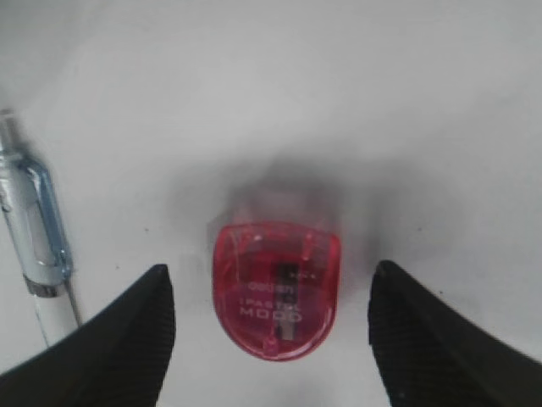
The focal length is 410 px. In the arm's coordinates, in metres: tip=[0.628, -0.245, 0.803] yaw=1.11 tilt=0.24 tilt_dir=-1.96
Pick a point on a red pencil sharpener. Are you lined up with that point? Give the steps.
Red pencil sharpener: at (275, 269)
Spot straight below the gripper: (268, 274)
Gap right in the picture ≈ 0.003 m
Gap up in the picture ≈ 0.004 m
Picture right, in the arm's axes = (cos(yaw), sin(yaw)) = (cos(1.11), sin(1.11)) = (0.445, 0.896)
Picture up, in the arm's axes = (-sin(yaw), cos(yaw)) = (-0.896, 0.445)
Move = gap right * picture right + gap up * picture up = 0.003 * (0.445, 0.896) + 0.004 * (-0.896, 0.445) = (-0.002, 0.004) m
Goal = tip + move = (0.628, -0.245) + (-0.002, 0.004) = (0.626, -0.241) m
Length of the move = sqrt((-0.002)^2 + 0.004^2) = 0.004 m
Lined up (within 0.02 m)? 0.004 < 0.02, so yes
